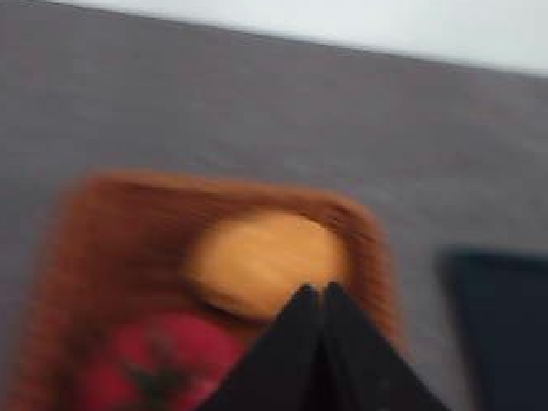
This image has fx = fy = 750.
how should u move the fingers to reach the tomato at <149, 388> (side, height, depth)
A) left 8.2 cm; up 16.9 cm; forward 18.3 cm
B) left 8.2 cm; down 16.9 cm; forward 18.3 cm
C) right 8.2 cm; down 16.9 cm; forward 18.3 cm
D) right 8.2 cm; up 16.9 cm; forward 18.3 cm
B) left 8.2 cm; down 16.9 cm; forward 18.3 cm
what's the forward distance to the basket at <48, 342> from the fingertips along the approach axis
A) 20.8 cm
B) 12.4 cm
A) 20.8 cm
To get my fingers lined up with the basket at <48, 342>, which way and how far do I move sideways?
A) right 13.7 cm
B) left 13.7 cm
B) left 13.7 cm
